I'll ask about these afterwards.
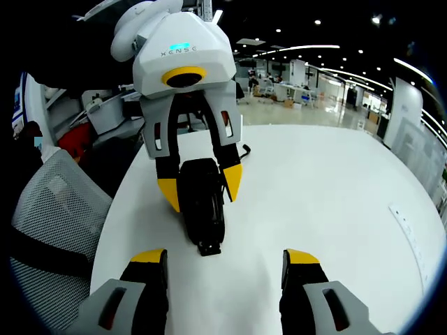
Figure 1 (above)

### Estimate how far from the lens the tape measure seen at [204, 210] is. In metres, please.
0.15 m.

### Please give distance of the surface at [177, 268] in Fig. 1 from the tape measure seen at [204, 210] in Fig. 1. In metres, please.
0.08 m.

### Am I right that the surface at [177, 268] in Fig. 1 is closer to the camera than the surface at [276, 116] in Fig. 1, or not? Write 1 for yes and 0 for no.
1

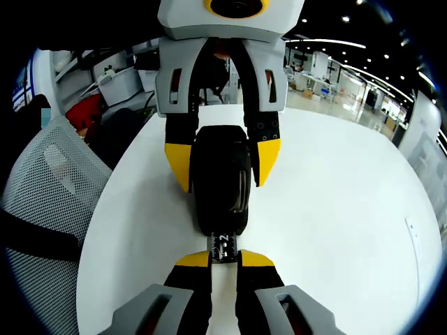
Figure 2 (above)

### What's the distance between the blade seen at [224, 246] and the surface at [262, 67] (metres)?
0.15 m.

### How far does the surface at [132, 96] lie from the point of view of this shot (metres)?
0.90 m.

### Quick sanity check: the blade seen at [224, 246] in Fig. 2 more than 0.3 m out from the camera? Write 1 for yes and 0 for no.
0

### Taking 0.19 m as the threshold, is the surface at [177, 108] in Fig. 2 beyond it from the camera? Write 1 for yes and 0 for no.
0

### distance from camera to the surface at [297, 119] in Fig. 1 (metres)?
2.84 m.

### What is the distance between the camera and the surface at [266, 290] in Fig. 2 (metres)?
0.05 m.

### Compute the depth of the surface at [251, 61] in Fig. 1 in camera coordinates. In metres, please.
4.03 m.

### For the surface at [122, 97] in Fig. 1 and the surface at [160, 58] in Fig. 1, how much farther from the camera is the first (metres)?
0.73 m.

